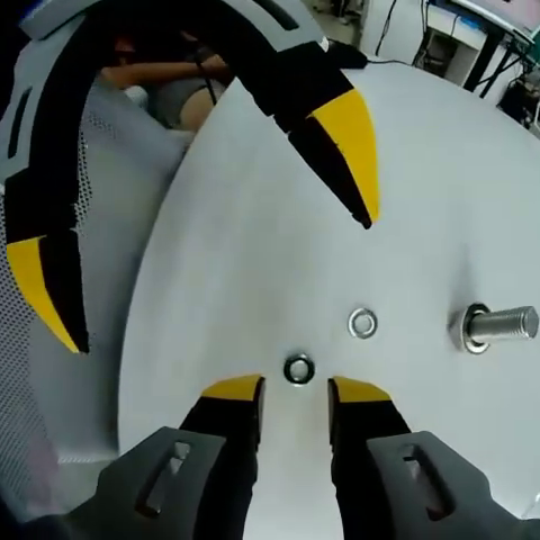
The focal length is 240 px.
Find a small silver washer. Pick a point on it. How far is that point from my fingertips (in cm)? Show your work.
Where the fingertips would meet: pixel (291, 383), depth: about 12.5 cm
Small silver washer: pixel (362, 320), depth: about 14.0 cm
Forward = object depth - fingertip depth = 14.0 - 12.5 = 1.5 cm
Right of the fingertips: about 4.4 cm
Down from the fingertips: about -3.4 cm
Straight-line distance = sqrt(forward^2 + right^2 + down^2) = sqrt(1.5^2 + 4.4^2 + (-3.4)^2) = 5.8 cm
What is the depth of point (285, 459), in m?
0.120
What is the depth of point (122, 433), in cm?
12.5
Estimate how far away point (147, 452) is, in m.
0.046
